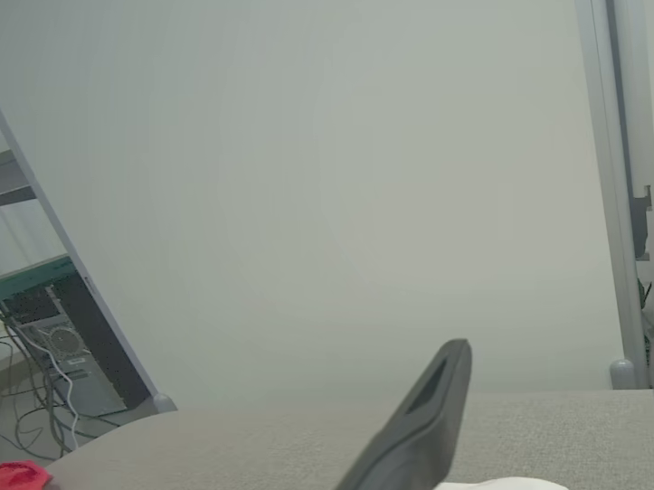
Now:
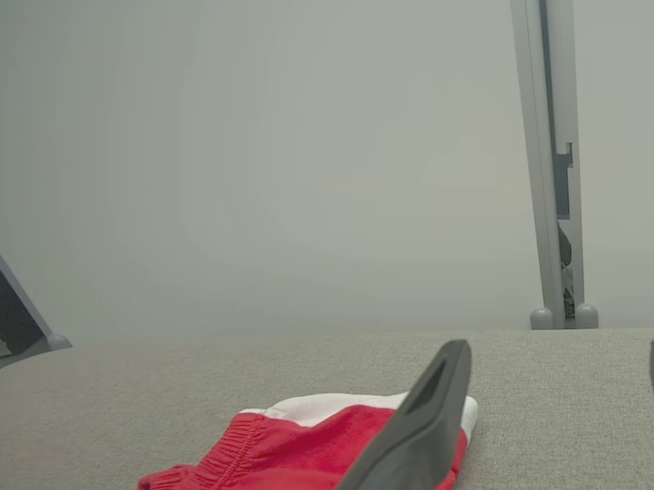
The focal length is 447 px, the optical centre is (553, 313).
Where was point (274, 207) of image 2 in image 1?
[356, 268]
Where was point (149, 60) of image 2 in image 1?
[244, 138]
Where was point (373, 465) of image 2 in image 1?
on the gripper
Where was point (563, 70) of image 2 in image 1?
[637, 111]
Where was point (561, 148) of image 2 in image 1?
[638, 191]
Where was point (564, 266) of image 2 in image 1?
[642, 310]
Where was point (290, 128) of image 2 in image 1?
[370, 192]
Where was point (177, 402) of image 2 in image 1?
[257, 478]
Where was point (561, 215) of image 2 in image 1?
[640, 257]
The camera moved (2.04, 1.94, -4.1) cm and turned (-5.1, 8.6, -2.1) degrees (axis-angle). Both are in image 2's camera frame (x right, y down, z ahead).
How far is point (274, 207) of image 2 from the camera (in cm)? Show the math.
Same point in image 1: (356, 268)
Lens distortion: small
With the camera's turn undone = (356, 268) rotated by (5.1, -8.6, 2.1) degrees = (269, 212)
Disparity in x = 269 - 274 = -5 px, too small to triangulate
Estimated depth: about 69.3 cm
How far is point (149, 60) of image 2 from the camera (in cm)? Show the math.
Same point in image 1: (244, 138)
Lens distortion: too large to triangulate
Estimated depth: about 59.5 cm
